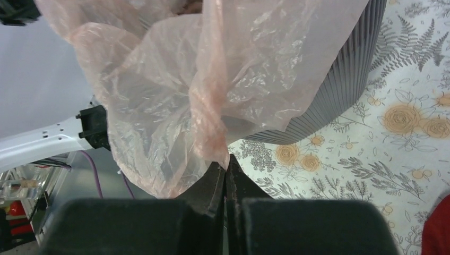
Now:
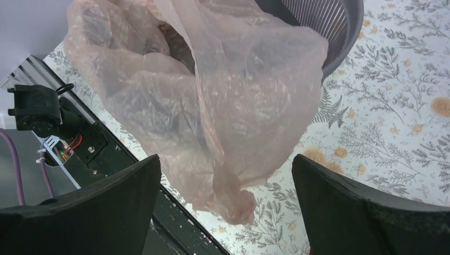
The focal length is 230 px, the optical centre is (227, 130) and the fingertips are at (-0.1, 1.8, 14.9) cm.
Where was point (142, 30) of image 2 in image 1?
[150, 15]
